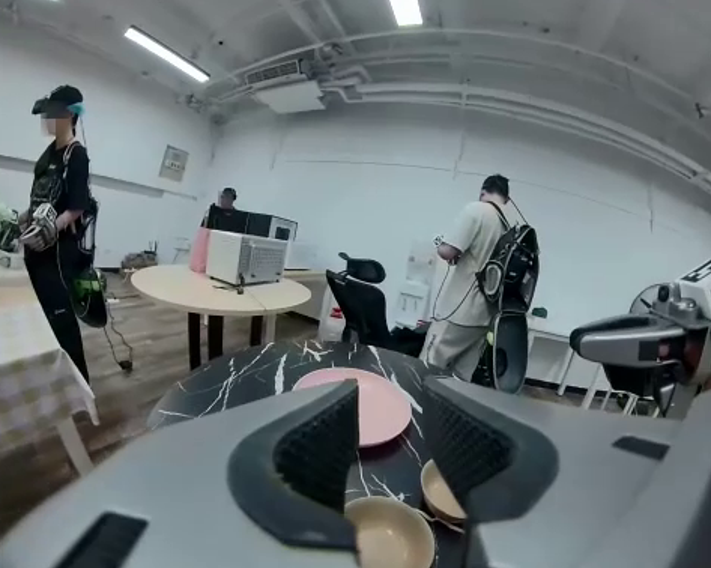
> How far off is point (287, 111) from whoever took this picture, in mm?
2742 millimetres
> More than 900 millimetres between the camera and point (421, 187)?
yes
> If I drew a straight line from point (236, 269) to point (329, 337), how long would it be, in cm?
100.9 centimetres
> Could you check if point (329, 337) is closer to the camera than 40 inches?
no
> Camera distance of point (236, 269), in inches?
43.9 inches
